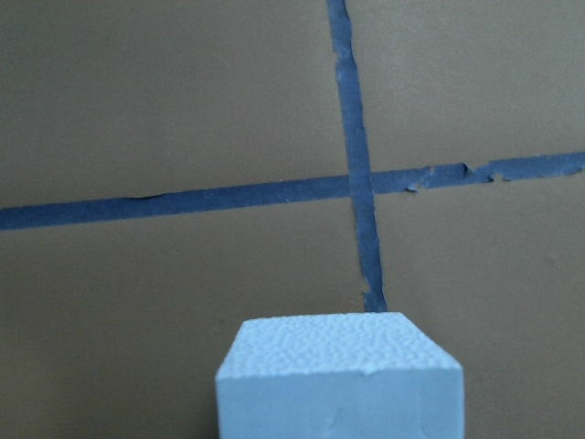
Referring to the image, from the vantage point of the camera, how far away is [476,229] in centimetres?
18.5

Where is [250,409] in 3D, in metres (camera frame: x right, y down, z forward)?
(-0.011, 0.047, 0.104)

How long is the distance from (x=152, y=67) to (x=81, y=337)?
0.122m

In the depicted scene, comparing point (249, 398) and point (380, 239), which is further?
point (380, 239)

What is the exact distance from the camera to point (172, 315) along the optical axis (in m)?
0.181

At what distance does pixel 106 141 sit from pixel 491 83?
0.174 metres

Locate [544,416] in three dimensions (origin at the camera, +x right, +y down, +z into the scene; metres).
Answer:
(0.106, 0.084, 0.178)

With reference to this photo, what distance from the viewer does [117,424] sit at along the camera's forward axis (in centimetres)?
17.7

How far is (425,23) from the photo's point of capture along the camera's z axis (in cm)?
19.3

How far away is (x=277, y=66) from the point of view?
7.51 inches

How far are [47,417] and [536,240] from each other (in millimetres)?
222

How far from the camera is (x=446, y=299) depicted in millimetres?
182

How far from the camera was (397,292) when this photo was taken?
0.597ft

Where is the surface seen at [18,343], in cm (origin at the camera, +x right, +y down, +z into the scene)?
(-11.7, 5.3, 17.9)

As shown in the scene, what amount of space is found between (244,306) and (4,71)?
0.497ft

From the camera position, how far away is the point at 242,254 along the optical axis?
0.601ft

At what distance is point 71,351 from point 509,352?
186 mm

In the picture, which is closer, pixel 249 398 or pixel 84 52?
pixel 249 398

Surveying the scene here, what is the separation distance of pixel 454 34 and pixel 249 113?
0.330 feet

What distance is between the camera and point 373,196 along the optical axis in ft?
0.609

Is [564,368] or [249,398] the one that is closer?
[249,398]
